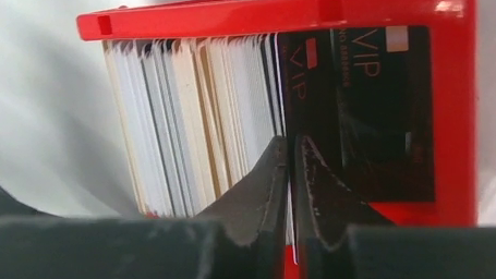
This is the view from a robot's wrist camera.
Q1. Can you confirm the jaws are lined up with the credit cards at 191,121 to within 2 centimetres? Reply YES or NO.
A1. NO.

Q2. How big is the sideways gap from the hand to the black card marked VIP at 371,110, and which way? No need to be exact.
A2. Right: 3 centimetres.

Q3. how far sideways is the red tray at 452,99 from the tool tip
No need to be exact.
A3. Right: 4 centimetres.

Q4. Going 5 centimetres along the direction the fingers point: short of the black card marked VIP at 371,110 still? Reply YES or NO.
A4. NO.

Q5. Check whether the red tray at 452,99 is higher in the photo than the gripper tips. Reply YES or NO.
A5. YES.

